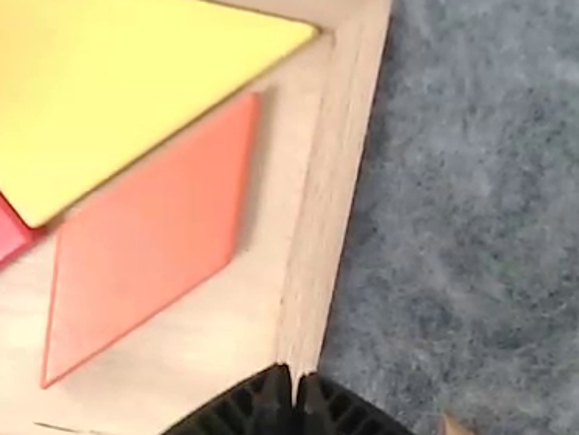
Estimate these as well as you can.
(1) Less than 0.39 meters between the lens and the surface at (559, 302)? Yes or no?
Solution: yes
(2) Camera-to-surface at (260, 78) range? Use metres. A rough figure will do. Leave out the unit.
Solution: 0.15
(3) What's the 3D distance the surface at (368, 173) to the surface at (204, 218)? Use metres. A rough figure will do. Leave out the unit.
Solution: 0.04
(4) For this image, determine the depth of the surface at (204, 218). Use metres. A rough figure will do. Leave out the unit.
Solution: 0.15
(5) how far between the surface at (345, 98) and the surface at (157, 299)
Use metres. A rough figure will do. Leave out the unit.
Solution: 0.06
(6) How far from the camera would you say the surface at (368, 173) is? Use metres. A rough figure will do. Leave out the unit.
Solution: 0.15
